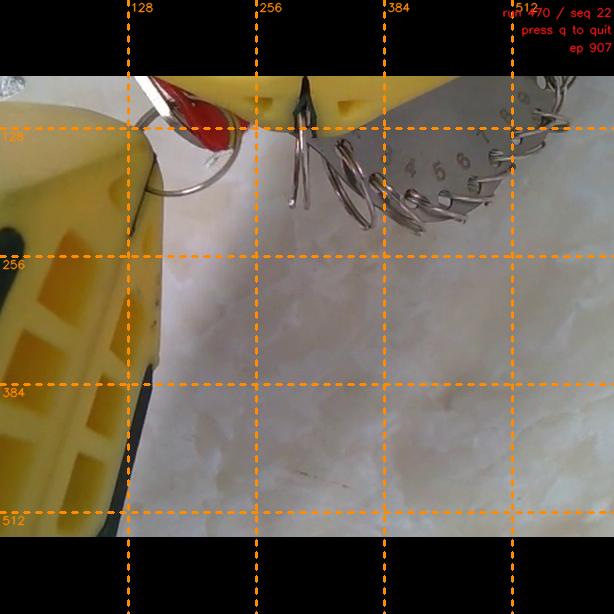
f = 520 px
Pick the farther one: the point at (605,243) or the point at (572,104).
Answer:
the point at (605,243)
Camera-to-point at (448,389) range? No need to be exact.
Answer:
24 cm
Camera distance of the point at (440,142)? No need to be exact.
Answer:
12 cm
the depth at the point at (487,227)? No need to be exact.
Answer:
21 cm
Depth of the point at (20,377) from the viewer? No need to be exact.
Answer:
6 cm
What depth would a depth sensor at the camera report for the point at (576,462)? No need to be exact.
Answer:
28 cm
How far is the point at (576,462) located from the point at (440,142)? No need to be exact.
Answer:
23 cm
